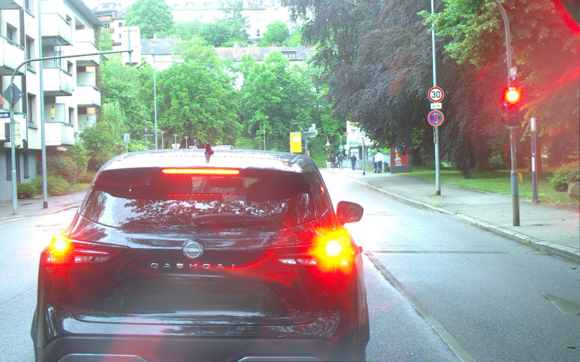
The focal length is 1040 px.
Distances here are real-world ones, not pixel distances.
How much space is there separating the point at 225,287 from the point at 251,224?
0.34 m

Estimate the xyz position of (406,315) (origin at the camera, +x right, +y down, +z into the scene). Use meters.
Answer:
(1.20, 1.40, 10.52)

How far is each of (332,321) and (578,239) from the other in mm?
14970

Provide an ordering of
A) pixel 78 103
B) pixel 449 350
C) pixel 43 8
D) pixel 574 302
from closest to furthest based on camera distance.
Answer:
pixel 449 350, pixel 574 302, pixel 43 8, pixel 78 103

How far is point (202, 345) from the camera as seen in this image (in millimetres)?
5075

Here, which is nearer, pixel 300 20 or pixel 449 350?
pixel 449 350

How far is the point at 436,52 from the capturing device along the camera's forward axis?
42876mm

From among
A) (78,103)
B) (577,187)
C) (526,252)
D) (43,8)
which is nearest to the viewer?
(526,252)

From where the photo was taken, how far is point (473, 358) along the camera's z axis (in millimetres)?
8196

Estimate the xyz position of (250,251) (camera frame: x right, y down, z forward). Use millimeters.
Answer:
(-187, 366, 5170)

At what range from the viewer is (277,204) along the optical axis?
215 inches

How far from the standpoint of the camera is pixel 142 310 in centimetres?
513

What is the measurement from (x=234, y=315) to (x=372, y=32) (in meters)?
52.8

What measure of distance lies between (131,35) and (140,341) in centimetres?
3134

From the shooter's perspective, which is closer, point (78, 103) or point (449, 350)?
point (449, 350)

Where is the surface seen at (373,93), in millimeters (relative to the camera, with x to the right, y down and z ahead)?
(4615, -4487, 56008)

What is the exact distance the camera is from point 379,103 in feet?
178

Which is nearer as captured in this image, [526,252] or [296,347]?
[296,347]

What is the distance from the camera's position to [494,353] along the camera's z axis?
27.9 feet

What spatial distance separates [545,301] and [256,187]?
7291 millimetres

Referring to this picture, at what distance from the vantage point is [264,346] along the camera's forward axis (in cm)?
506

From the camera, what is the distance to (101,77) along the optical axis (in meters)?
67.8

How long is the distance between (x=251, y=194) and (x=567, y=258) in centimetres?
1268
